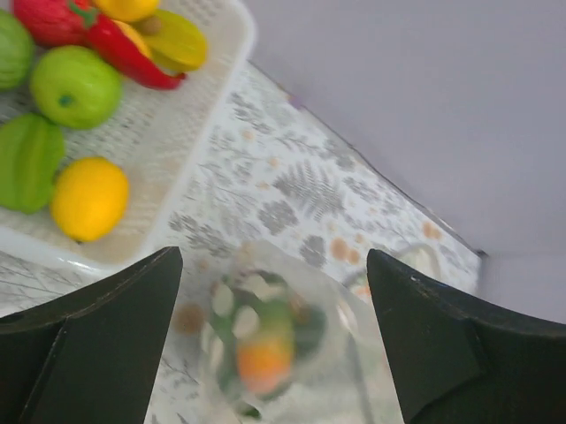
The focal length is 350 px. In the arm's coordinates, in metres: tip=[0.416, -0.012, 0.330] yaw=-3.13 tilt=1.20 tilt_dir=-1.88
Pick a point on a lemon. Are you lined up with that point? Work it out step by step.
Lemon: at (89, 202)
Going straight down, the gripper lands at: (103, 276)
Offset right in the image ~ -0.034 m
Offset up in the image ~ 0.065 m
Image right, in the arm's axes = (cos(yaw), sin(yaw)) = (cos(-3.13), sin(-3.13)) = (-1.000, -0.012)
Image up, in the arm's axes = (-sin(yaw), cos(yaw)) = (0.012, -1.000)
Move = offset right * image right + offset up * image up = -0.034 * (-1.000, -0.012) + 0.065 * (0.012, -1.000) = (0.035, -0.065) m
Goal = tip + move = (0.416, -0.012) + (0.035, -0.065) = (0.451, -0.077) m
Distance to move = sqrt(0.035**2 + (-0.065)**2) = 0.074 m
Lined up (within 0.02 m)? 0.074 >= 0.02, so no
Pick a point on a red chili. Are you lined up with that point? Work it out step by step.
Red chili: at (107, 39)
Going straight down, the gripper lands at: (103, 276)
Offset right in the image ~ -0.045 m
Offset up in the image ~ 0.208 m
Image right, in the arm's axes = (cos(yaw), sin(yaw)) = (cos(-3.13), sin(-3.13)) = (-1.000, -0.012)
Image up, in the arm's axes = (-sin(yaw), cos(yaw)) = (0.012, -1.000)
Move = offset right * image right + offset up * image up = -0.045 * (-1.000, -0.012) + 0.208 * (0.012, -1.000) = (0.047, -0.207) m
Goal = tip + move = (0.416, -0.012) + (0.047, -0.207) = (0.463, -0.219) m
Distance to move = sqrt(0.047**2 + (-0.207)**2) = 0.212 m
Lined up (within 0.02 m)? 0.212 >= 0.02, so no
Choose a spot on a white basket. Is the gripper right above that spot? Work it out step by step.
White basket: at (154, 137)
Going straight down, the gripper lands at: (103, 276)
Offset right in the image ~ 0.034 m
Offset up in the image ~ 0.167 m
Image right, in the arm's axes = (cos(yaw), sin(yaw)) = (cos(-3.13), sin(-3.13)) = (-1.000, -0.012)
Image up, in the arm's axes = (-sin(yaw), cos(yaw)) = (0.012, -1.000)
Move = offset right * image right + offset up * image up = 0.034 * (-1.000, -0.012) + 0.167 * (0.012, -1.000) = (-0.032, -0.167) m
Goal = tip + move = (0.416, -0.012) + (-0.032, -0.167) = (0.384, -0.179) m
Distance to move = sqrt((-0.032)**2 + (-0.167)**2) = 0.170 m
Lined up (within 0.02 m)? 0.170 >= 0.02, so no
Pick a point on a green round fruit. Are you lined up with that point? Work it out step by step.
Green round fruit: at (75, 87)
Going straight down, the gripper lands at: (103, 276)
Offset right in the image ~ -0.061 m
Offset up in the image ~ 0.165 m
Image right, in the arm's axes = (cos(yaw), sin(yaw)) = (cos(-3.13), sin(-3.13)) = (-1.000, -0.012)
Image up, in the arm's axes = (-sin(yaw), cos(yaw)) = (0.012, -1.000)
Move = offset right * image right + offset up * image up = -0.061 * (-1.000, -0.012) + 0.165 * (0.012, -1.000) = (0.063, -0.164) m
Goal = tip + move = (0.416, -0.012) + (0.063, -0.164) = (0.479, -0.176) m
Distance to move = sqrt(0.063**2 + (-0.164)**2) = 0.176 m
Lined up (within 0.02 m)? 0.176 >= 0.02, so no
